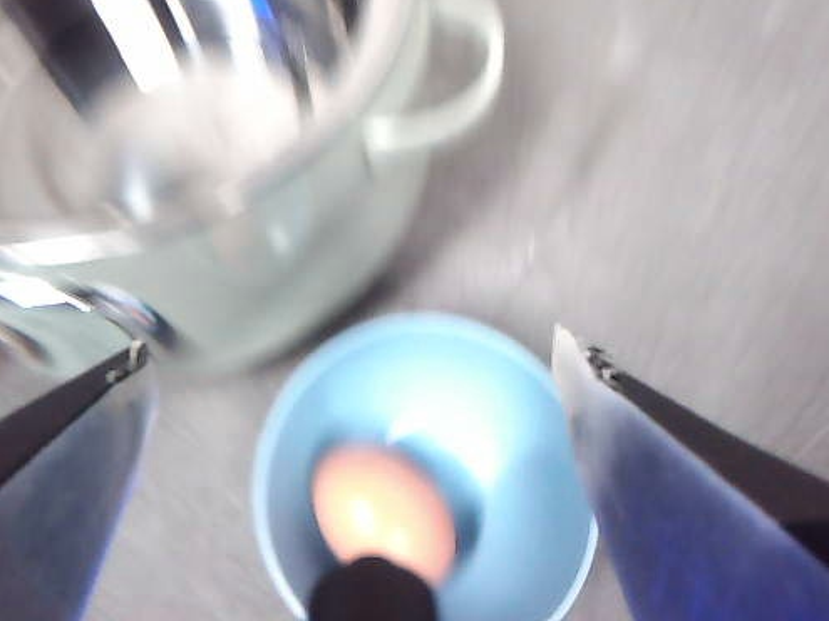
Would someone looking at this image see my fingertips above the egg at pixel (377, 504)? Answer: yes
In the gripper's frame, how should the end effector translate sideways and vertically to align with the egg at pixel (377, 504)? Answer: 0.7cm to the right, 13.0cm down
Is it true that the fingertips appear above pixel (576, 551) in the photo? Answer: yes
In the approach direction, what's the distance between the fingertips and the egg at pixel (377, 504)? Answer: 10.9cm
